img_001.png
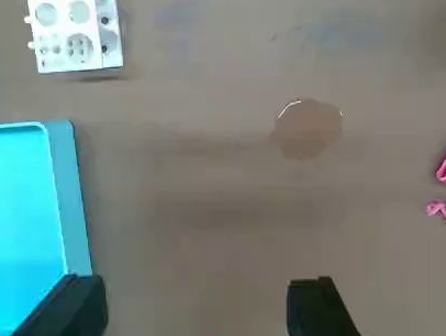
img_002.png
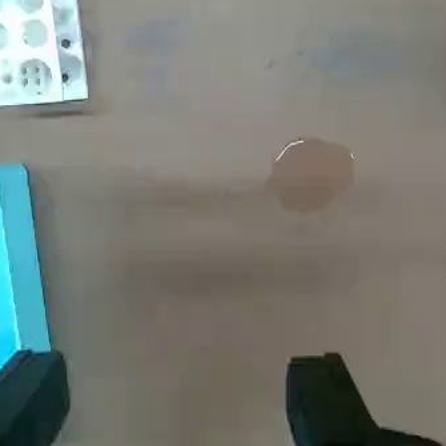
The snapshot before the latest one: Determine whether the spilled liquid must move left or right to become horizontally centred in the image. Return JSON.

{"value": "left"}

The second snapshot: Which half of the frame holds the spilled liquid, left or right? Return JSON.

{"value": "right"}

